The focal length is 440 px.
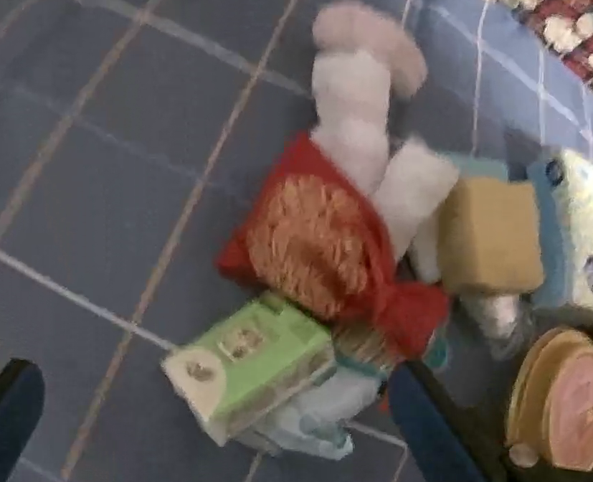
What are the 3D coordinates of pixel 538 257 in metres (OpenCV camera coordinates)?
(0.145, 0.009, 0.232)

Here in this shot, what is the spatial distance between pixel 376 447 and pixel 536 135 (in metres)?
0.321

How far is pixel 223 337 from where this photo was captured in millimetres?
199

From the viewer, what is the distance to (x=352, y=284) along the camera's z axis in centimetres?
20.1

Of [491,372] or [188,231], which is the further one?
[491,372]

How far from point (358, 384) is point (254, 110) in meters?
0.175

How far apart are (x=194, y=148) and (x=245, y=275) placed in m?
0.082

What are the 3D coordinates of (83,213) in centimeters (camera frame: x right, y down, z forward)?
(-11.4, -1.5, 21.5)

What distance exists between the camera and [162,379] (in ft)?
0.683

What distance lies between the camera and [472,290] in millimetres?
229

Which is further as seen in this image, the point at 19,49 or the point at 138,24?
the point at 138,24

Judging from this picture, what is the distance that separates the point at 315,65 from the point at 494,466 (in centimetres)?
23.0

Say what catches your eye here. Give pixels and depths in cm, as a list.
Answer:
- blue checked tablecloth [25, 153]: 21.1 cm
- yellow-patterned tissue box [582, 224]: 28.2 cm
- green tissue pack [255, 360]: 18.7 cm
- pink label [568, 397]: 23.6 cm
- tan sponge block [493, 235]: 22.5 cm

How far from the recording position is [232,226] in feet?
0.799

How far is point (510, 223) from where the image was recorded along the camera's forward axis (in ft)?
0.756

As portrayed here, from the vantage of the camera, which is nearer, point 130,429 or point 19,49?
point 130,429

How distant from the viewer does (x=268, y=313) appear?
8.22 inches

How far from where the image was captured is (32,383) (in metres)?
0.090
